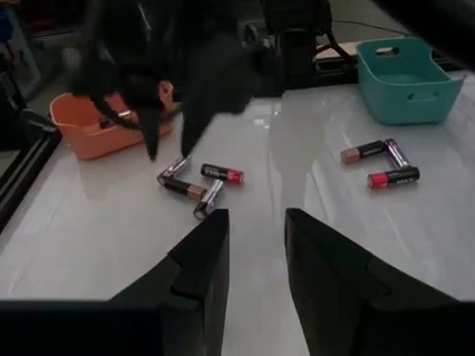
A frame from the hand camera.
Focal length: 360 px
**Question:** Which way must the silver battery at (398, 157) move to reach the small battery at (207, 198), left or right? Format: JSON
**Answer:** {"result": "left"}

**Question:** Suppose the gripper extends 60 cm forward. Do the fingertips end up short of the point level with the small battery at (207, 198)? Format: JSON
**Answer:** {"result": false}

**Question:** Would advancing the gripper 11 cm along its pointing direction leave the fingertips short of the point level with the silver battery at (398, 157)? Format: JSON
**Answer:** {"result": true}

